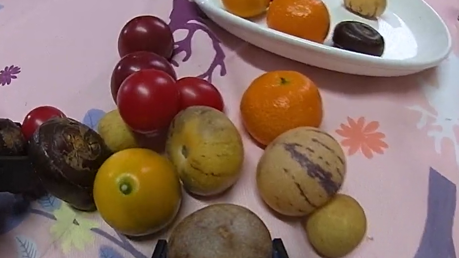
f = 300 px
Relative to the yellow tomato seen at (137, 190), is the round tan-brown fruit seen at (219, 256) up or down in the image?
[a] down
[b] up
[a]
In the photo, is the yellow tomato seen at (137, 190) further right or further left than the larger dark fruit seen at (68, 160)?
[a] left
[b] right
[b]
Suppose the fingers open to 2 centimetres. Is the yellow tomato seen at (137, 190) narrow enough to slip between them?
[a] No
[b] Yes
[a]
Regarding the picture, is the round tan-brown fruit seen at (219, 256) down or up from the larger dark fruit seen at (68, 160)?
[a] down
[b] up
[a]
